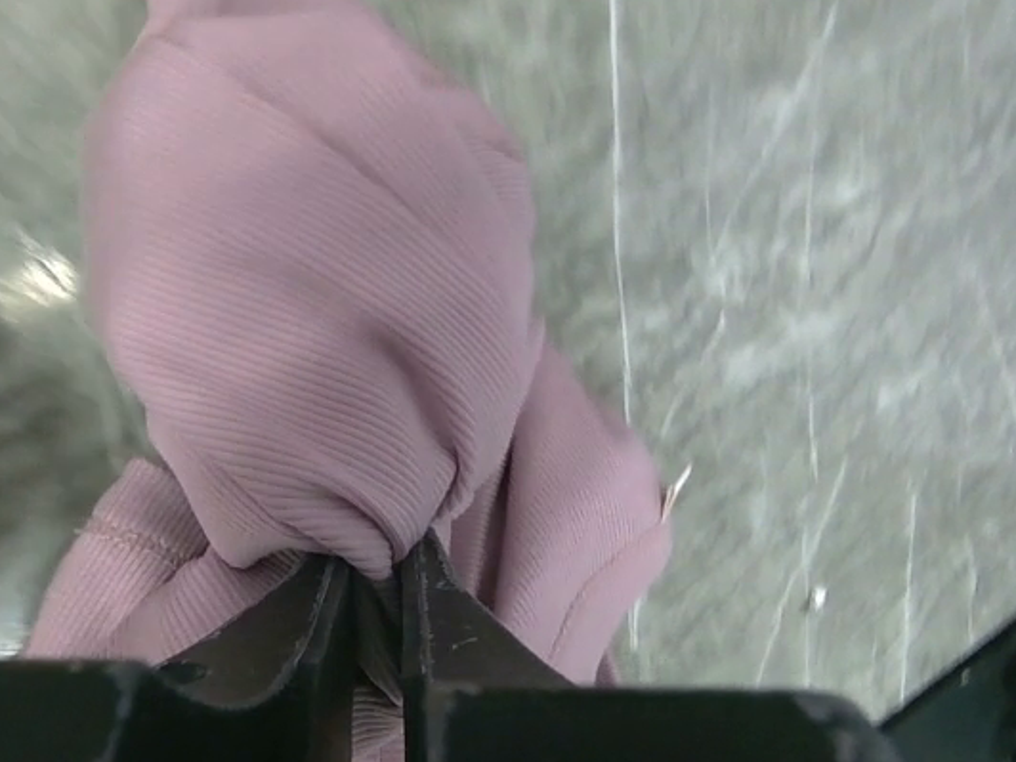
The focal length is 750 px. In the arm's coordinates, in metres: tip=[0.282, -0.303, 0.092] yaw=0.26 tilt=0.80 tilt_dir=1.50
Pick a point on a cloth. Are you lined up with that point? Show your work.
Cloth: pixel (409, 350)
Spot straight below the gripper: (319, 476)
Error right in the picture ≈ 0.001 m
Error up in the picture ≈ 0.037 m
Picture right, in the arm's axes = (cos(yaw), sin(yaw)) = (cos(0.26), sin(0.26)) = (0.966, 0.257)
Picture up, in the arm's axes = (-sin(yaw), cos(yaw)) = (-0.257, 0.966)
Move = error right · picture right + error up · picture up = 0.001 · (0.966, 0.257) + 0.037 · (-0.257, 0.966) = (-0.009, 0.036) m
Target = tip + move = (0.282, -0.303) + (-0.009, 0.036) = (0.273, -0.267) m
Length of the move = √((-0.009)² + 0.036²) = 0.037 m
Lined up (within 0.02 m)? 0.037 ≥ 0.02, so no
